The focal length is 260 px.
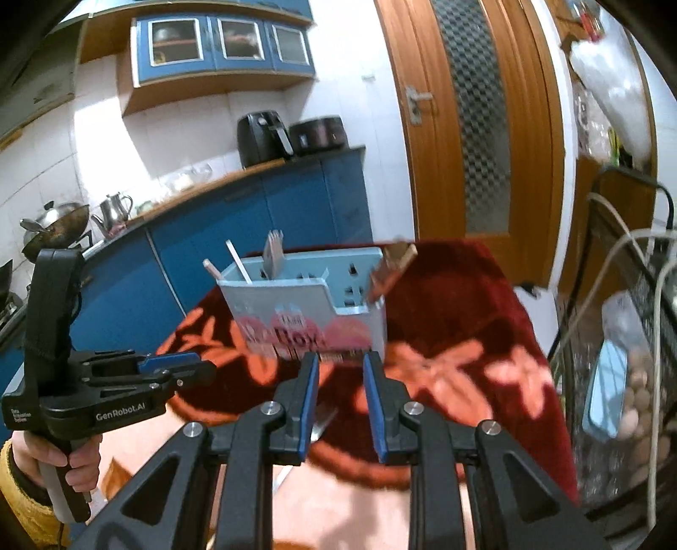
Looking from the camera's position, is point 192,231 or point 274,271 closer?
point 274,271

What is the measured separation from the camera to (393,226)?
1.585 meters

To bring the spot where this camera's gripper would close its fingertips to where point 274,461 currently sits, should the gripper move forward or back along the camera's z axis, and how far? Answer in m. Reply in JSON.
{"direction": "back", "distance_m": 0.066}

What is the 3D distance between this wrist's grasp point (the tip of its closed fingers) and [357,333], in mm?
145

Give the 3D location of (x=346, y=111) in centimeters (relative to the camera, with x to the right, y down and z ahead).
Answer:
(4.3, -108.3, 126.5)

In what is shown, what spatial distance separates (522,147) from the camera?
833mm

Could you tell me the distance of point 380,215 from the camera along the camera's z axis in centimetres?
158.7

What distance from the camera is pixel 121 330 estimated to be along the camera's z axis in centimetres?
55.4

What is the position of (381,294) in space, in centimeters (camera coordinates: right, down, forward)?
(3.9, 0.1, 24.1)

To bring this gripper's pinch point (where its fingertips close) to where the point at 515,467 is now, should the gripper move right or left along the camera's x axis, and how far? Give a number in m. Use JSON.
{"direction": "right", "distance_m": 0.049}

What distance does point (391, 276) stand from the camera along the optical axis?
214 millimetres

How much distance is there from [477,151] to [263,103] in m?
1.292

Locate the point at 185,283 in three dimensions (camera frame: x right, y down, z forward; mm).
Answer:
(-488, -35, 724)

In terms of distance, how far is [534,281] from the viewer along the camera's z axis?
1.171 m

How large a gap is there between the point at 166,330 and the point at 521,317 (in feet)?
2.936

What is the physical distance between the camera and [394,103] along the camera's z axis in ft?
3.626

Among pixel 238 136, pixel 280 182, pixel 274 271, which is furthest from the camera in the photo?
pixel 238 136

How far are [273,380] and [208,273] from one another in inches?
25.14

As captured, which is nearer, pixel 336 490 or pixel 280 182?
pixel 336 490

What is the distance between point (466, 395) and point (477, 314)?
0.129 m

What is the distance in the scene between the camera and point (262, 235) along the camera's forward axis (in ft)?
3.125

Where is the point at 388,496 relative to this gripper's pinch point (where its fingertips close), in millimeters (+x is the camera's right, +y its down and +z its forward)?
(38, 125, 29)

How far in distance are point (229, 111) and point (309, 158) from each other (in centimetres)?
67.2

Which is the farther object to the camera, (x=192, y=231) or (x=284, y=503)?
(x=192, y=231)

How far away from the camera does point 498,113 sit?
2.563 ft

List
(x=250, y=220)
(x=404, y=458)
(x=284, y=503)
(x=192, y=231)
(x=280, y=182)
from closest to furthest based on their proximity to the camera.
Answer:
1. (x=404, y=458)
2. (x=284, y=503)
3. (x=192, y=231)
4. (x=250, y=220)
5. (x=280, y=182)

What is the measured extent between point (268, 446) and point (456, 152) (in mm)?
1221
